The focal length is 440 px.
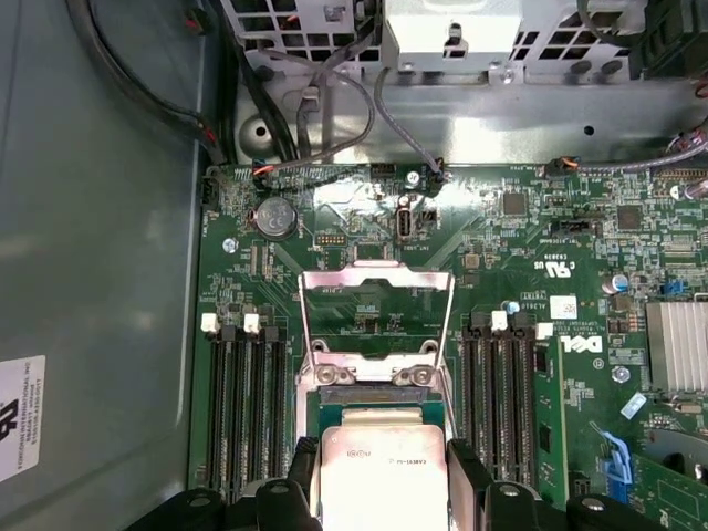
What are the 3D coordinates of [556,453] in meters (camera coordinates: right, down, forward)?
(0.086, 0.077, 0.184)

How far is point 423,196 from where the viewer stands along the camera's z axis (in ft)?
0.748

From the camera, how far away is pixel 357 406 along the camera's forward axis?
16.1cm

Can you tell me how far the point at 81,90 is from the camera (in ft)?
0.448

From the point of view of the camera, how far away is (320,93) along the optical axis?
0.251 m

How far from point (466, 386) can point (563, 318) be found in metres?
0.060

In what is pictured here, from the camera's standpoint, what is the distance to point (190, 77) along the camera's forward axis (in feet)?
0.721

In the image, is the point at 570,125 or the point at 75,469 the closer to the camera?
the point at 75,469

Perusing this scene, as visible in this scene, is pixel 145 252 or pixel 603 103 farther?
pixel 603 103

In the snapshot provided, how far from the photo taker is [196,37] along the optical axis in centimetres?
22.5

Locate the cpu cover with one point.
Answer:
(376, 278)

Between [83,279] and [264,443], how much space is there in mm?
117

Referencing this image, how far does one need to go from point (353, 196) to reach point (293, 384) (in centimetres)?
10.0

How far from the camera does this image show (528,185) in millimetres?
227

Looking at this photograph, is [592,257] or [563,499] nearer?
[563,499]

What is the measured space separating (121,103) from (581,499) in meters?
0.190

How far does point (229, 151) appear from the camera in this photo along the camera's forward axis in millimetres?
248

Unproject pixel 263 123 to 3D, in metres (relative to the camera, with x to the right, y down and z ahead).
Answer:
(-0.051, -0.085, 0.250)
